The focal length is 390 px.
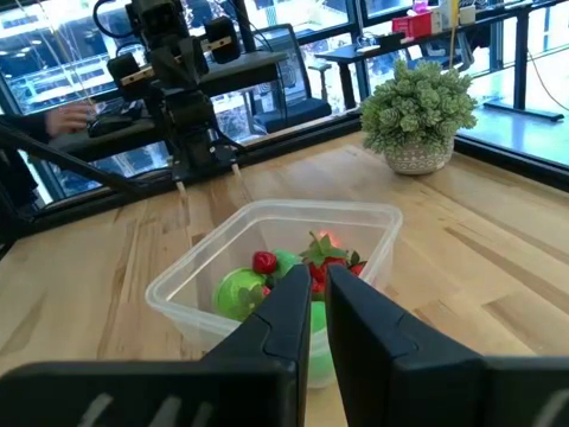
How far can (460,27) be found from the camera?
2451mm

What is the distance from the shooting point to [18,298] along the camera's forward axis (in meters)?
0.50

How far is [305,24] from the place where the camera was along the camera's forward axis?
336.7cm

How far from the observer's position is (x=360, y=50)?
245.0 cm

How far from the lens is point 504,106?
3210mm

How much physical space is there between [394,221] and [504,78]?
392.4 cm

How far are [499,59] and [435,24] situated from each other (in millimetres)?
1671

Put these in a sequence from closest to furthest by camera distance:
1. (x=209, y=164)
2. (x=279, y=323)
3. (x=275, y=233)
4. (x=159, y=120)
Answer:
(x=279, y=323) → (x=275, y=233) → (x=159, y=120) → (x=209, y=164)

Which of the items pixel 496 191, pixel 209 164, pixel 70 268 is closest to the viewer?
pixel 496 191

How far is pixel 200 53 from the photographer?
567 millimetres

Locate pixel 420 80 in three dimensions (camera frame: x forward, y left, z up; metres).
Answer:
(0.494, -0.173, 0.171)

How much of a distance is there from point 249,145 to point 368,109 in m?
0.34

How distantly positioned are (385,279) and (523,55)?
3.34m

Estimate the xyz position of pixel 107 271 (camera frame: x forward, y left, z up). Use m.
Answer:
(0.509, 0.237, -0.077)

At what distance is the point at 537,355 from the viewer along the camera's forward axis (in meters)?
0.26

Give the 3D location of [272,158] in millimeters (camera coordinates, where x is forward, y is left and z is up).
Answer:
(790, 26, 113)

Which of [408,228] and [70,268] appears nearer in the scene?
[408,228]

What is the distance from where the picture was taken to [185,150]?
720 mm

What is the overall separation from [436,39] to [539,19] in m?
2.02

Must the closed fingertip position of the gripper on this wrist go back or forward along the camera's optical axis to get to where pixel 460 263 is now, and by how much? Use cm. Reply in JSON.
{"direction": "forward", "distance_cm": 25.5}

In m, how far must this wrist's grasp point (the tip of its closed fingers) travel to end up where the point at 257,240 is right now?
0.31

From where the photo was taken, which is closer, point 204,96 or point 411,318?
point 411,318

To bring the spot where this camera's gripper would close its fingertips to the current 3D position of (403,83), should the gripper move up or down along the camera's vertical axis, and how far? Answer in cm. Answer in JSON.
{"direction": "up", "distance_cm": 18.7}

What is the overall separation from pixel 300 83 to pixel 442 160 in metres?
2.70

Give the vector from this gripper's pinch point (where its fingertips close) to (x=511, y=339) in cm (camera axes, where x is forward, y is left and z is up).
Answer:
(16.8, -15.5, -7.2)

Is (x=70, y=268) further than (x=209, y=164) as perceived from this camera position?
No

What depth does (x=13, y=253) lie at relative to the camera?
2.122 feet
